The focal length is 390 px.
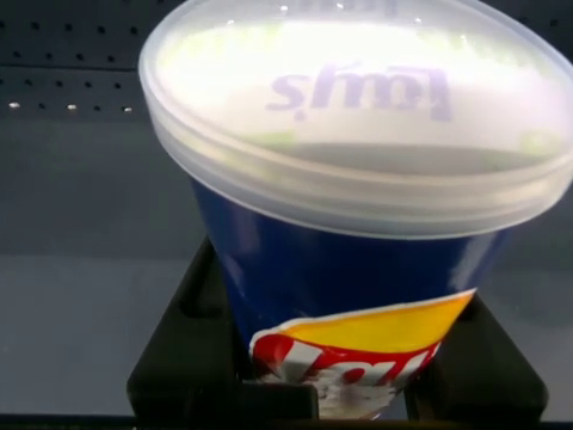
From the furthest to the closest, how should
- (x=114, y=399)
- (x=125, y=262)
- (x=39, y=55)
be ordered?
(x=39, y=55), (x=125, y=262), (x=114, y=399)

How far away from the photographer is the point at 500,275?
294mm

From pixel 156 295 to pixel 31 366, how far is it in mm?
78

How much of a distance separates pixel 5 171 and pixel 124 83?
0.12 m

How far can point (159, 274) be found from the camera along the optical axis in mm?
271

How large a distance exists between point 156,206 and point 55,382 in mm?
141

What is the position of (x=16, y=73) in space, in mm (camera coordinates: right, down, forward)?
(-240, -126, 347)

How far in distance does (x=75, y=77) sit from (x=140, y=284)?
21.0 cm

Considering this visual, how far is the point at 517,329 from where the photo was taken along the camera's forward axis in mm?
265

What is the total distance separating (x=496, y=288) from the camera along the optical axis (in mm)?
285

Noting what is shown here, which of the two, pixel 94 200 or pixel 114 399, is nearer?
pixel 114 399

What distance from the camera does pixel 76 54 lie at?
33.6cm

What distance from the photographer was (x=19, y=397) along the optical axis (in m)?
0.21

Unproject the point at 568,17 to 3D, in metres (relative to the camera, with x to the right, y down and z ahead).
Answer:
(0.230, -0.161, 0.321)

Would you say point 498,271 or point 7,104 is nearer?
point 498,271

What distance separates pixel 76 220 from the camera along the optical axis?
0.30 m

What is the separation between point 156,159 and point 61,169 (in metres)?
0.08

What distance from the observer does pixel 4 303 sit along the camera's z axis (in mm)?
248

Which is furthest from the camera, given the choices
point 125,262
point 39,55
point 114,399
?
point 39,55

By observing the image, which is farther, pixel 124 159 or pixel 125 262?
pixel 124 159

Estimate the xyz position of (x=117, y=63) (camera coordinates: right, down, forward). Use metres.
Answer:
(-0.147, -0.132, 0.341)

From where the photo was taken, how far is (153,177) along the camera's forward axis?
33.4cm

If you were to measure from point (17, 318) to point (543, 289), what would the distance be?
36.0 cm
